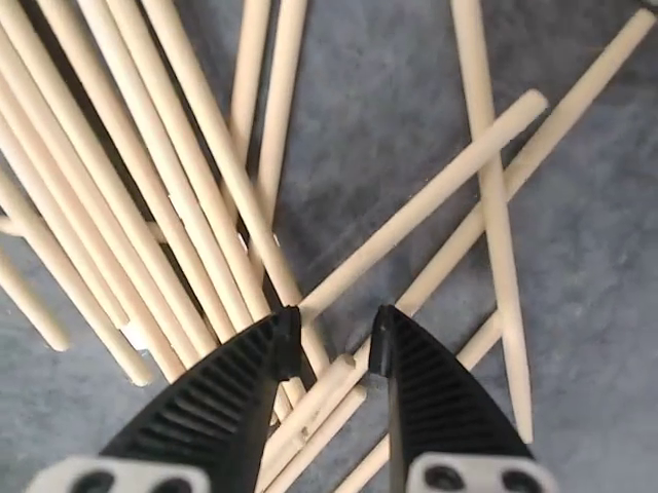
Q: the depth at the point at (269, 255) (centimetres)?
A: Estimated at 12.5 cm.
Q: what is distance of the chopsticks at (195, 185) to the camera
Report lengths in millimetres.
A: The chopsticks at (195, 185) sits about 120 mm away.
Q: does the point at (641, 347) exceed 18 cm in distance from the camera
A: no
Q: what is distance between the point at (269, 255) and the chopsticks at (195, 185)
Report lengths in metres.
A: Straight line: 0.026 m.
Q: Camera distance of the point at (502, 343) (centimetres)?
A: I'd say 14.0 cm.
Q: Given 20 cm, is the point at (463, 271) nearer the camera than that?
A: yes
